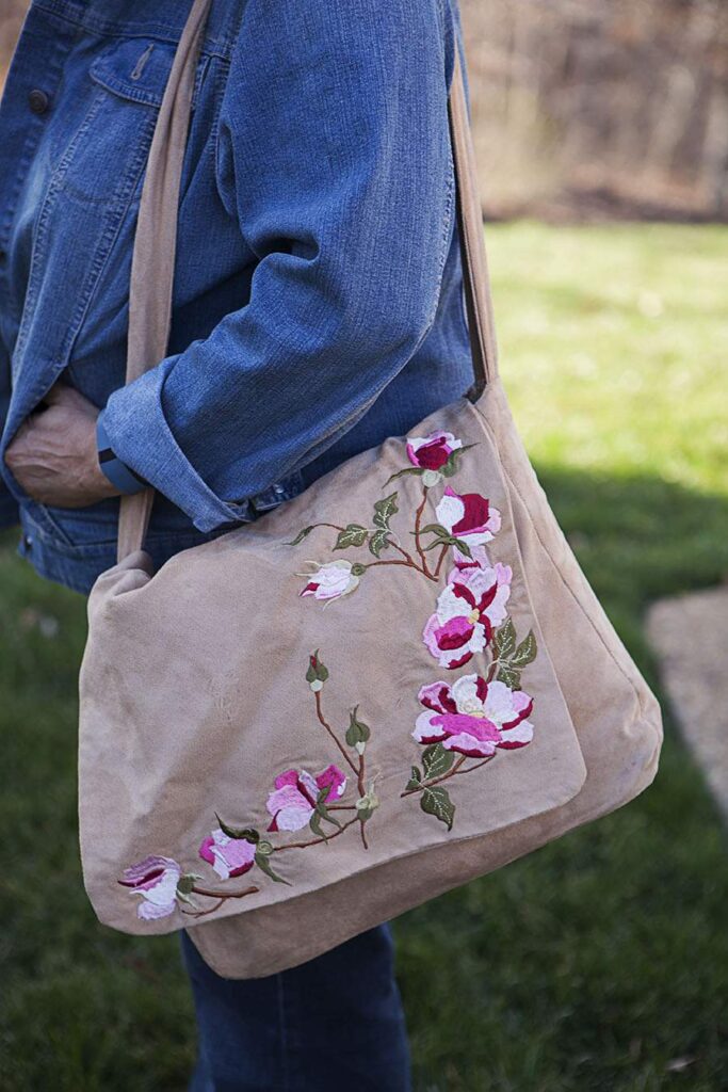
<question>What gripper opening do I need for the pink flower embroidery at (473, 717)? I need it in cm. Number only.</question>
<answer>8</answer>
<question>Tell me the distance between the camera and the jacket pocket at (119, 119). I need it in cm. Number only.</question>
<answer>132</answer>
